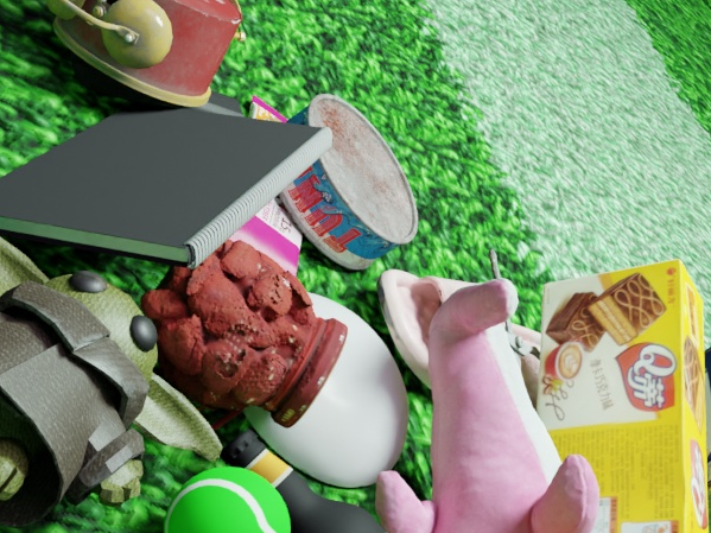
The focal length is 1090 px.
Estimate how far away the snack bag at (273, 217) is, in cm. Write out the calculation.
Opposite edges: (253, 96), (295, 274)
Physical size across the line of sight ≈ 13.8 cm
Size in the image = √((295 - 253)² + (274 - 96)²) = 183 px
Depth = focal length × physical size / size in the image = 1090 × 13.8 / 183 = 82.2 cm
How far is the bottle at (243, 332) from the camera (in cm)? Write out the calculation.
Opposite edges: (167, 273), (315, 398)
Physical size across the line of sight ≈ 11.1 cm
Size in the image = √((315 - 167)² + (398 - 273)²) = 194 px
Depth = focal length × physical size / size in the image = 1090 × 11.1 / 194 = 62.4 cm
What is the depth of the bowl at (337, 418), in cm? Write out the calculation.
Opposite edges: (374, 329), (295, 469)
Physical size across the line of sight ≈ 10.5 cm
Size in the image = √((374 - 295)² + (469 - 329)²) = 161 px
Depth = focal length × physical size / size in the image = 1090 × 10.5 / 161 = 71.1 cm
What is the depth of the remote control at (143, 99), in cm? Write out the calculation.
Opposite edges: (72, 68), (244, 115)
Physical size across the line of sight ≈ 12.9 cm
Size in the image = √((244 - 72)² + (115 - 68)²) = 178 px
Depth = focal length × physical size / size in the image = 1090 × 12.9 / 178 = 79.0 cm
